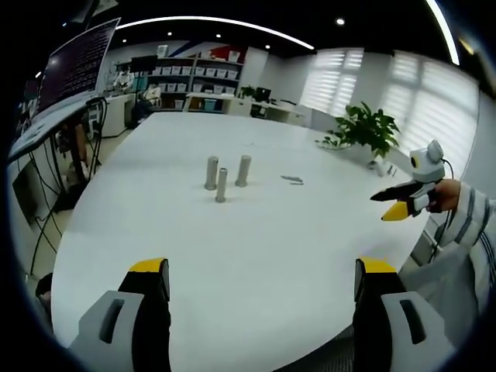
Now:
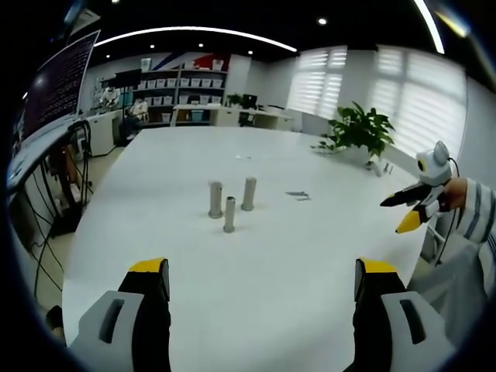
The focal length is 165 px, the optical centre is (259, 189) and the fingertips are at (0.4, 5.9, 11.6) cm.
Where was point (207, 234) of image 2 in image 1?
[199, 202]
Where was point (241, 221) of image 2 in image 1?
[233, 193]
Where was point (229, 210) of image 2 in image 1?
[221, 180]
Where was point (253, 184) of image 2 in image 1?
[248, 162]
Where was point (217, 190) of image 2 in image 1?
[213, 164]
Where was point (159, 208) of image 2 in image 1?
[160, 178]
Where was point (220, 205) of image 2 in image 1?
[215, 178]
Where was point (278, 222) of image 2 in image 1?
[268, 199]
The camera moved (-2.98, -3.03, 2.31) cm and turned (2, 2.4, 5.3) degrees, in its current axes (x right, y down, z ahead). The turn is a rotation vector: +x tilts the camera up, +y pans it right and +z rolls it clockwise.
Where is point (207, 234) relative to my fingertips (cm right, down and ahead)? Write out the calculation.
Same point in image 1: (199, 202)
Lens distortion: too large to triangulate
Depth by eye ≈ 25.0 cm
Right of the camera ≈ -8.4 cm
Down from the camera ≈ 7.3 cm
Offset = (right, down, depth) - fingertips = (-8.4, 7.3, 25.0) - (0.4, 5.9, 11.6) = (-8.8, 1.4, 13.4) cm
Between the fingers? no
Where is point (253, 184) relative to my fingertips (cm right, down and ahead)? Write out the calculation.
Same point in image 1: (248, 162)
Lens distortion: small
Without the rotation = (248, 162) rotated by (-2, -2.4, -5.3) degrees = (239, 169)
Shift in y = 169 - 184 = -15 px
Pixels from centre = 169 - 189 = -20 px
Depth = (focal length * move down - pixels from centre * move ahead) / shift = (165 * (-3.03) - (-20) * 2.31) / (-15) = (-499.95 - (-46.2)) / (-15) = -453.75 / (-15) = 30.2 cm
Right of the camera = (x - centre x) * depth / focal length = (253 - 259) * 30.2 / 165 = -1.1 cm
Down from the camera = (y - centre y) * depth / focal length = (184 - 189) * 30.2 / 165 = -0.9 cm
Offset = (right, down, depth) - fingertips = (-1.1, -0.9, 30.2) - (0.4, 5.9, 11.6) = (-1.5, -6.8, 18.6) cm
Between the fingers? no
